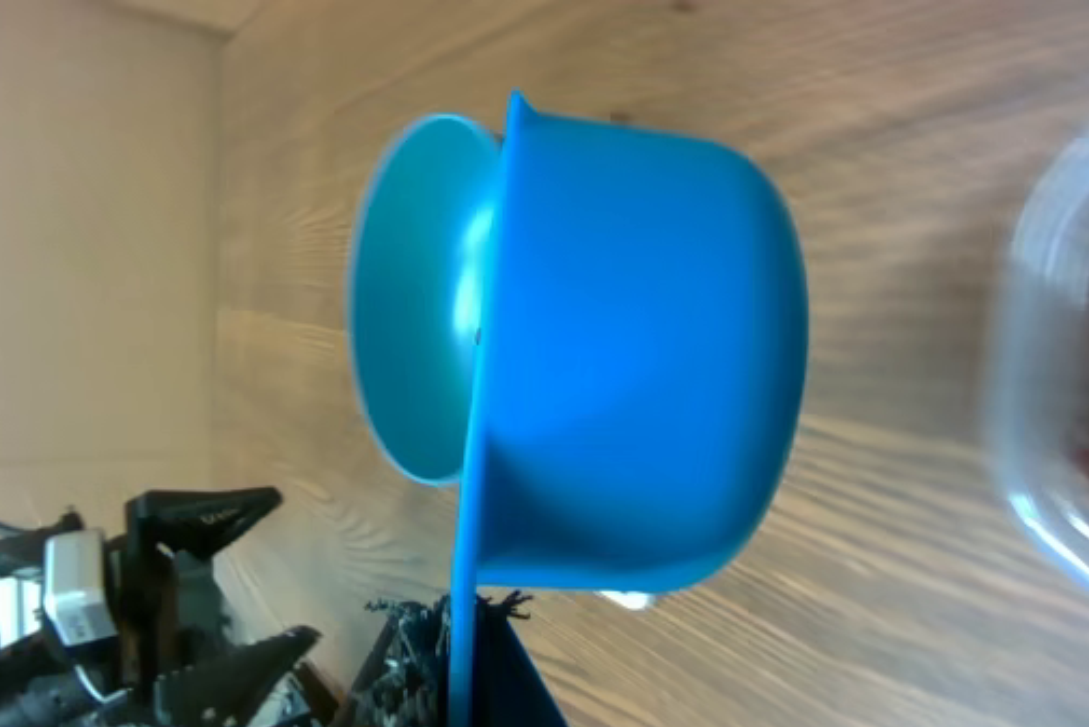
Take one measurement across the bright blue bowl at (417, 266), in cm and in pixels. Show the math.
Real size ≈ 16.5 cm
Opposite edges: (395, 465), (435, 117)
Size in the image = √((435 - 395)² + (465 - 117)²) = 350 px
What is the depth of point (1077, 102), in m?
0.204
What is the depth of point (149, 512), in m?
0.408
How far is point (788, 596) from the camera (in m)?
0.283
